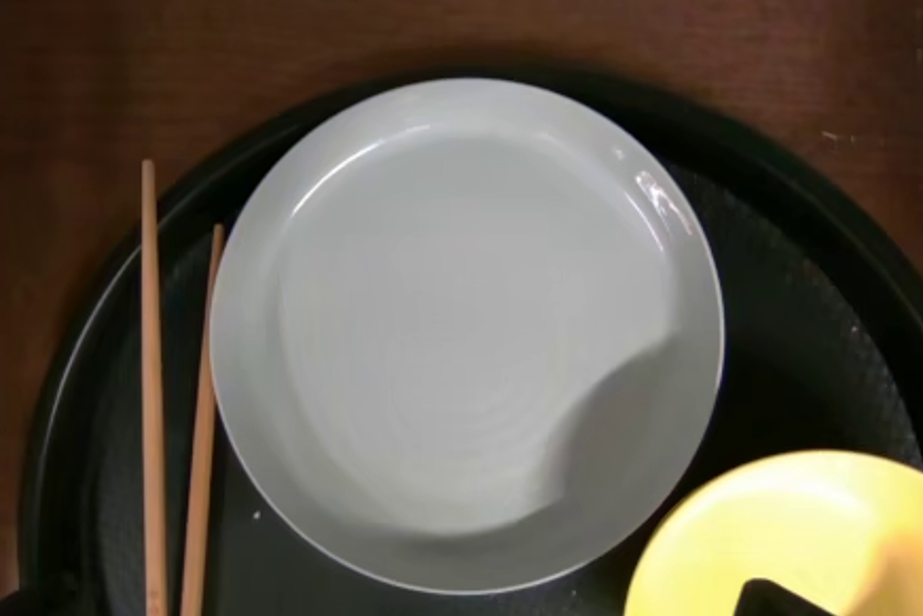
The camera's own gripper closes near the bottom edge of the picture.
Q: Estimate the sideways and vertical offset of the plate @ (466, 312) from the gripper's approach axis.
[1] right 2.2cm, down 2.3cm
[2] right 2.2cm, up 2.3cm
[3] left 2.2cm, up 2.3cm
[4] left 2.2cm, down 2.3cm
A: [1] right 2.2cm, down 2.3cm
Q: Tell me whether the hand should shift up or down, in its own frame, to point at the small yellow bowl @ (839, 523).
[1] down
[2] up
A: [1] down
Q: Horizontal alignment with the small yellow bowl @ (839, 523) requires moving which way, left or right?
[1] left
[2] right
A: [2] right
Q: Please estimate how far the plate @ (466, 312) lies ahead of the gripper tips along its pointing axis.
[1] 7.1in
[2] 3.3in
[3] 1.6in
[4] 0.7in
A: [1] 7.1in
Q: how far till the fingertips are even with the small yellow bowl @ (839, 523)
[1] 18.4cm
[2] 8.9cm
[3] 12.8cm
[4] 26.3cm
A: [3] 12.8cm
